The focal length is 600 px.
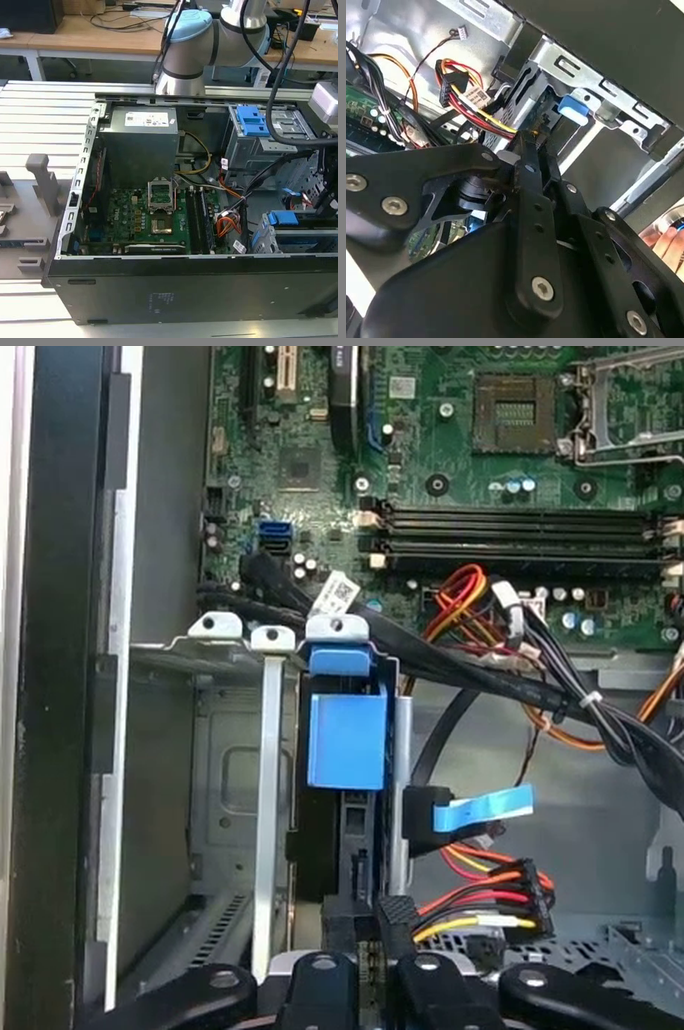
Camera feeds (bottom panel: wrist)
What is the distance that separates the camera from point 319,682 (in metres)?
0.170

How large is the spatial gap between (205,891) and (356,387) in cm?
25.9

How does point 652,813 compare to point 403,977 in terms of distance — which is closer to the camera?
point 403,977

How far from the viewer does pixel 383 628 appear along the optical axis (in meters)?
0.237

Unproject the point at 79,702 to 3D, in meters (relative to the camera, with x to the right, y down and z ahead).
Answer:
(-0.068, 0.004, 0.153)

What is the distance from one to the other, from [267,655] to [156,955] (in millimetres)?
136

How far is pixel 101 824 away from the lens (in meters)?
0.159

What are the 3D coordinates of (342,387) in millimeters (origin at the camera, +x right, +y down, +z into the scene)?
(0, -123, 247)

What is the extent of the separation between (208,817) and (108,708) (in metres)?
0.177

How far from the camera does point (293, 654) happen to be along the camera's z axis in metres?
0.171

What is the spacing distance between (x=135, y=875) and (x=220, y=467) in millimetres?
208

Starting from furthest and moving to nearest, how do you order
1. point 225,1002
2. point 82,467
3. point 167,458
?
point 167,458
point 82,467
point 225,1002

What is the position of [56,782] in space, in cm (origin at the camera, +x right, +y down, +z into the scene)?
(-7.4, 2.5, 15.3)

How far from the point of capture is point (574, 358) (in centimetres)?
31.3

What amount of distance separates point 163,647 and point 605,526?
235 millimetres

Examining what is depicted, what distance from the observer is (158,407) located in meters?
0.234

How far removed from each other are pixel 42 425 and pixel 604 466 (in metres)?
0.268

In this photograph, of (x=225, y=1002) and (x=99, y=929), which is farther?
(x=99, y=929)

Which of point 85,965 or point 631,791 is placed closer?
point 85,965

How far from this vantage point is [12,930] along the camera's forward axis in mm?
152

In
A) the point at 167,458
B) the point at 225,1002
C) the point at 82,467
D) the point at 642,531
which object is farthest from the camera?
the point at 642,531

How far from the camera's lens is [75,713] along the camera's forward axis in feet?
0.503

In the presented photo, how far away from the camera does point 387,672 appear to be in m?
0.178
